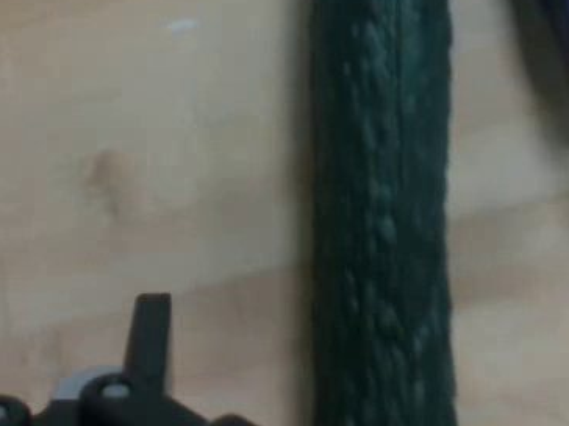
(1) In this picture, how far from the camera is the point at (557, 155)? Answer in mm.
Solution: The depth is 275 millimeters.
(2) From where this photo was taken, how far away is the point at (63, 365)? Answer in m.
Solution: About 0.273 meters from the camera.
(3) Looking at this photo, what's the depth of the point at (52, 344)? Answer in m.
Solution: 0.274 meters from the camera.
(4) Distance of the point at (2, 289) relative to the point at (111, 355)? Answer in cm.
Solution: Best guess: 3.9 centimeters.
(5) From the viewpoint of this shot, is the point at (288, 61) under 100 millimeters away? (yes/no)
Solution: no
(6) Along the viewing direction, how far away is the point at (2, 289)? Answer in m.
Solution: Approximately 0.277 meters.
